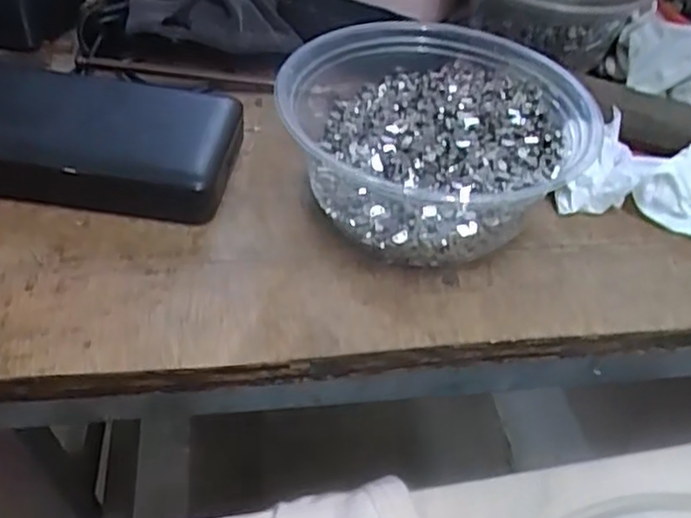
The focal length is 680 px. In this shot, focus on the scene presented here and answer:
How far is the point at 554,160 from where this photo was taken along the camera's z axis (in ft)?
0.947

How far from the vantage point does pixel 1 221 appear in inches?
11.80

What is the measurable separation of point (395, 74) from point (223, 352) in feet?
0.552

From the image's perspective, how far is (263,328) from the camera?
264mm

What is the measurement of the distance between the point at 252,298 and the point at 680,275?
0.190 meters

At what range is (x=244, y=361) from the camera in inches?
9.92

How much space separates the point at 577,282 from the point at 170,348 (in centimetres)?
17.2

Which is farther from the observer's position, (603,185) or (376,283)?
(603,185)

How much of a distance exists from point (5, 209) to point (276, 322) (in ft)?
0.455

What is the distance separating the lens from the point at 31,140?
0.299 metres

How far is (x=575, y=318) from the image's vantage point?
0.920 feet

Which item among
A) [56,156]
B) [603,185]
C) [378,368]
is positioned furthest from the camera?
[603,185]

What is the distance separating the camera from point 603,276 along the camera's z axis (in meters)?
0.301

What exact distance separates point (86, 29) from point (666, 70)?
1.098ft

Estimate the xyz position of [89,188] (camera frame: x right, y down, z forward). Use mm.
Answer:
(-112, -31, 299)

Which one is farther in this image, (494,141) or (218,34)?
(218,34)

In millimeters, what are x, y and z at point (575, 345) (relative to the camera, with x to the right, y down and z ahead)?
(94, 35, 279)

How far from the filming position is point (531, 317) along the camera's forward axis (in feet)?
0.918

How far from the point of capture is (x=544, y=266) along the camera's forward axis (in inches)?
11.86

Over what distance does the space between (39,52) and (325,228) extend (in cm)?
20.8

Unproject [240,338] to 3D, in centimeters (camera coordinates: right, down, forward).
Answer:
(-4.0, 3.0, 25.9)

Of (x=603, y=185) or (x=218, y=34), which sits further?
(x=218, y=34)

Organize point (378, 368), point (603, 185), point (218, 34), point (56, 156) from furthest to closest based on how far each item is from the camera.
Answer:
point (218, 34)
point (603, 185)
point (56, 156)
point (378, 368)
